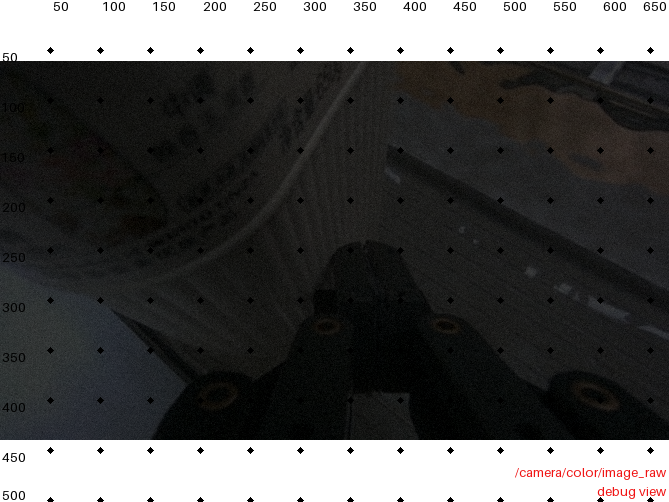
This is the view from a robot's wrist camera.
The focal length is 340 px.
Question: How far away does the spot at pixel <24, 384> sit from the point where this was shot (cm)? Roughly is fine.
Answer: Looks like 16 centimeters.

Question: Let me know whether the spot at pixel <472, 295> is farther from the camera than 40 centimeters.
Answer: No

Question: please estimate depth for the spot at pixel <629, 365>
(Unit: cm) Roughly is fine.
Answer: About 15 centimeters from the camera.

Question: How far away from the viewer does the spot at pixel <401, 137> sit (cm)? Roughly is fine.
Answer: Roughly 20 centimeters.

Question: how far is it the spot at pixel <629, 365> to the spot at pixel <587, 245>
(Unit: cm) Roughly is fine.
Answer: The distance is about 6 centimeters.

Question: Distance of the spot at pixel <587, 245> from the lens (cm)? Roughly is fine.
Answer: Somewhere near 17 centimeters.

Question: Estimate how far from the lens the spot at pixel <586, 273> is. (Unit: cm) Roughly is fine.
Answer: 16 centimeters, roughly.

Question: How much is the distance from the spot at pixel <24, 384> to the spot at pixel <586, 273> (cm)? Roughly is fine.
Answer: Somewhere around 27 centimeters.

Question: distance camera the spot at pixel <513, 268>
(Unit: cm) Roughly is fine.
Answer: Estimated at 17 centimeters.

